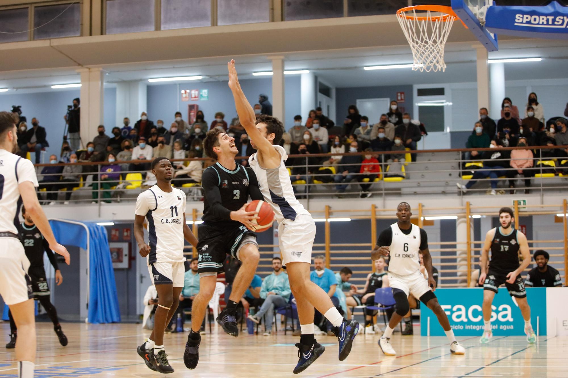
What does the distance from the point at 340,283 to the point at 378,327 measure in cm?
134

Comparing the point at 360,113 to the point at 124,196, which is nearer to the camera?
the point at 124,196

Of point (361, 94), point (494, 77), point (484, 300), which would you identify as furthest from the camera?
point (361, 94)

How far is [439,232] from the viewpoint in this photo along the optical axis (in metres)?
19.4

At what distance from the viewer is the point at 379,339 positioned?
8.89 metres

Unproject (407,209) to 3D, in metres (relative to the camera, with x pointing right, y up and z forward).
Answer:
(1.69, -0.29, 9.00)

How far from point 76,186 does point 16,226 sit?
14128 mm

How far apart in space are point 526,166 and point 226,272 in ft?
23.7

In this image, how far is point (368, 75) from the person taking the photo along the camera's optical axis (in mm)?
21672

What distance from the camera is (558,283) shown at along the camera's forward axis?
11.9 m

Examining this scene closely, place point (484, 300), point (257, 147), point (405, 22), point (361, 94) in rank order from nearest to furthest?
point (257, 147) → point (484, 300) → point (405, 22) → point (361, 94)

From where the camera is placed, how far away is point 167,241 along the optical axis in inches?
267

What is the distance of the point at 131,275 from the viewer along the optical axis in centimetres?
1931

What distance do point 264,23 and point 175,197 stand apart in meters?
10.7

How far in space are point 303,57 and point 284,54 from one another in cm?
59

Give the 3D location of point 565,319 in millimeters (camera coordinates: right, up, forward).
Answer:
(4787, -2218, 11188)

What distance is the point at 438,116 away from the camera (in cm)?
2291

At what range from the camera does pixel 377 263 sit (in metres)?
13.6

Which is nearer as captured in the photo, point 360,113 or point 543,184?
point 543,184

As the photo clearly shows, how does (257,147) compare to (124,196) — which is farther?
(124,196)

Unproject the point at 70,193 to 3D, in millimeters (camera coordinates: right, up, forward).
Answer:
(-5725, -114, 17625)

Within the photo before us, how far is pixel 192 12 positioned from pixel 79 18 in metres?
3.29

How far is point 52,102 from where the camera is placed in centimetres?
2417
